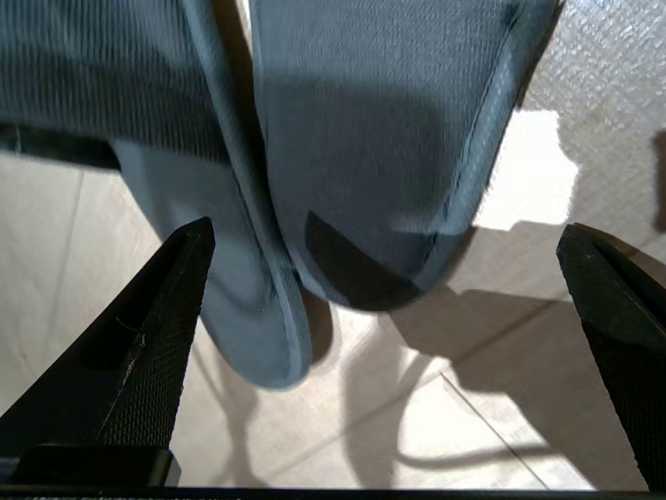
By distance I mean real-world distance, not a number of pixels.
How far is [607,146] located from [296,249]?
0.346ft

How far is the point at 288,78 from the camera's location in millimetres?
141

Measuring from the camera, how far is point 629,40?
0.099 metres

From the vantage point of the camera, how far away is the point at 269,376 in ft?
0.698

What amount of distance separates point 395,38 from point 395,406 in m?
0.137

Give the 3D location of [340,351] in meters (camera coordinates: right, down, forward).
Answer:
(0.003, 0.043, 0.187)

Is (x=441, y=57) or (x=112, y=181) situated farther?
(x=112, y=181)

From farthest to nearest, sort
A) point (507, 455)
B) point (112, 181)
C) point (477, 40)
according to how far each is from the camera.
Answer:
point (112, 181) > point (507, 455) > point (477, 40)

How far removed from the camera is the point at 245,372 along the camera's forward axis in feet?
0.737

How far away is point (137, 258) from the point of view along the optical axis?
250 millimetres

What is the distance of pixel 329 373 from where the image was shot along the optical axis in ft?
0.648

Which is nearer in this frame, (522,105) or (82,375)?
(82,375)

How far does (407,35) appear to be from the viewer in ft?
0.395

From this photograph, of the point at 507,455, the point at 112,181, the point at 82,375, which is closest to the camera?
the point at 82,375

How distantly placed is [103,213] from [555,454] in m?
0.242

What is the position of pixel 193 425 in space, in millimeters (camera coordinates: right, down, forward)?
(-91, 114, 295)

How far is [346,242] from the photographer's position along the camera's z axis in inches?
6.18

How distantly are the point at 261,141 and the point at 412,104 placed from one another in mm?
62

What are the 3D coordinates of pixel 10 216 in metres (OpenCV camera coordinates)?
(-0.224, -0.023, 0.319)

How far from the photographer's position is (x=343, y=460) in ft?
0.716

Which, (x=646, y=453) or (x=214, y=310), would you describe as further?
(x=214, y=310)

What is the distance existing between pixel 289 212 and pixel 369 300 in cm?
4.3

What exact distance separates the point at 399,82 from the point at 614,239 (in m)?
0.073
